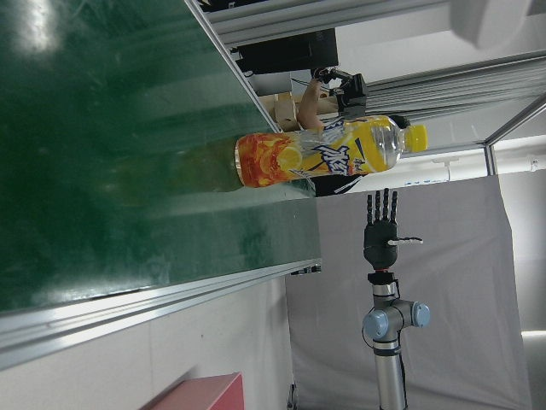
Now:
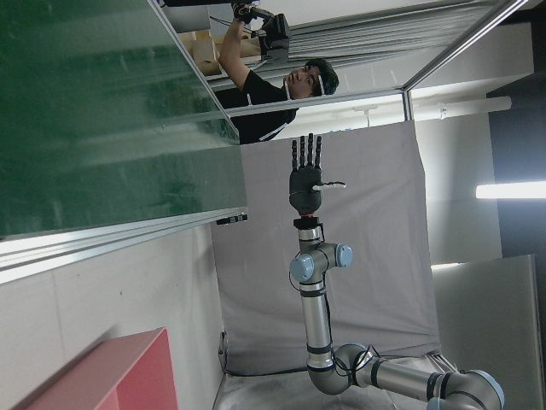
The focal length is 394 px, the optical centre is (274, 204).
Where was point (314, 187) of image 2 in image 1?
[389, 242]
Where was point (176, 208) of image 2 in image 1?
[254, 261]
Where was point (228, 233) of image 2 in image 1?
[301, 283]
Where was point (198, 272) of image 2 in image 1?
[271, 320]
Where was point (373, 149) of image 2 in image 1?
[453, 204]
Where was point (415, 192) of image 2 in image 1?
[500, 250]
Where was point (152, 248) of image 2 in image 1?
[230, 295]
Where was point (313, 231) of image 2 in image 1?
[388, 286]
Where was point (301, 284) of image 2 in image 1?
[375, 342]
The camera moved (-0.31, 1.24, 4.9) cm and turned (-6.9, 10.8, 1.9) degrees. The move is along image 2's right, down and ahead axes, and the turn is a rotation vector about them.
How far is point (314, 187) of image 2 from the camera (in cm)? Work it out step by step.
Match in image 1: (389, 242)
Lens distortion: small
With the camera's turn undone = (389, 242) rotated by (6.9, -10.8, -1.9) degrees = (312, 191)
Parallax in y = 191 - 187 = 4 px, too small to triangulate
Depth by eye ≈ 131.4 cm
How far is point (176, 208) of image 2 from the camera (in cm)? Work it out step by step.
Match in image 1: (254, 261)
Lens distortion: small
With the camera's turn undone = (254, 261) rotated by (6.9, -10.8, -1.9) degrees = (180, 216)
Parallax in y = 216 - 208 = 8 px, too small to triangulate
Depth by eye ≈ 46.5 cm
